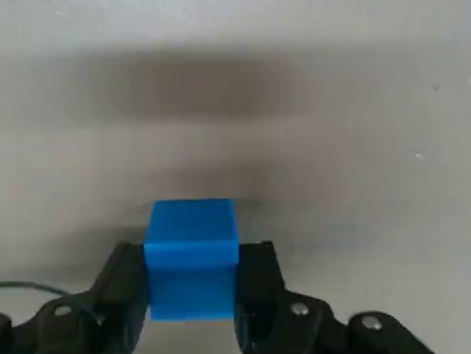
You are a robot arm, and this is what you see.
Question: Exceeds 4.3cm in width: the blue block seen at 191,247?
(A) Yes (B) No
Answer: (B) No

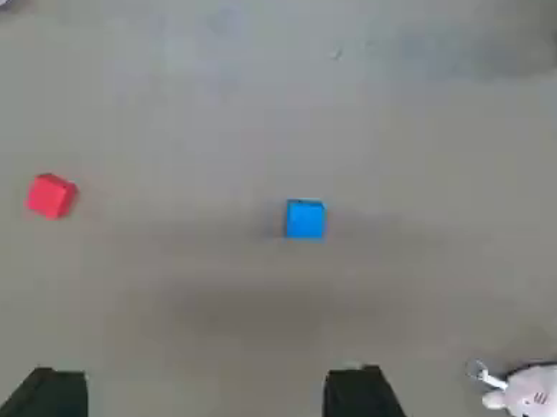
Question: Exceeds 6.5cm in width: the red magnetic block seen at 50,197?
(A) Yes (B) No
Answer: (B) No

